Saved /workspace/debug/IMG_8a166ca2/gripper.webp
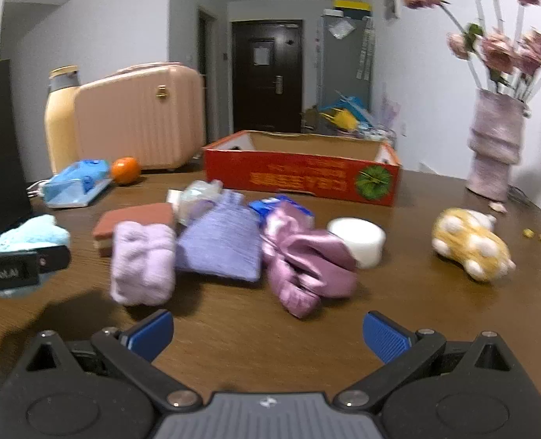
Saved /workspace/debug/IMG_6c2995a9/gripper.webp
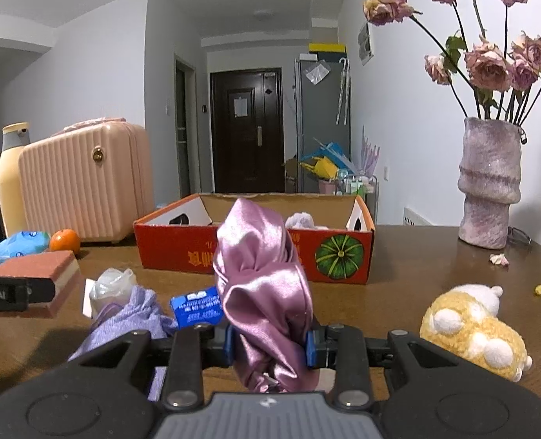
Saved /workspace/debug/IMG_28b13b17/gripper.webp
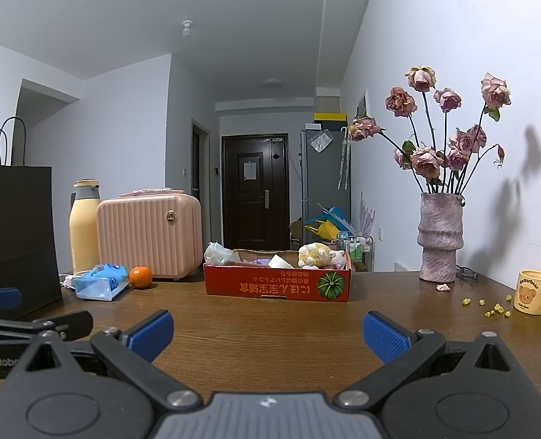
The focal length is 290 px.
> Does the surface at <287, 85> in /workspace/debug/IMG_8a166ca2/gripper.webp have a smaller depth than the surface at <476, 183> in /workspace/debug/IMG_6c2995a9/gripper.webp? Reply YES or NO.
NO.
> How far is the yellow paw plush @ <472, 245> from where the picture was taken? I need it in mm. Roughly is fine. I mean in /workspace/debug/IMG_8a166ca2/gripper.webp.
262
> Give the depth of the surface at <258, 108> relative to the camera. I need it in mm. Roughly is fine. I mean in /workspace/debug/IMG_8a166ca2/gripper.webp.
4661
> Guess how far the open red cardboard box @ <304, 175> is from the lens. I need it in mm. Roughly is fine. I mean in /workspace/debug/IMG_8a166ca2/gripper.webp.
462
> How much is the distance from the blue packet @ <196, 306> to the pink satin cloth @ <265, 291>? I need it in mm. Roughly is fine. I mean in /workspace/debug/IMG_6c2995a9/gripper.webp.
177
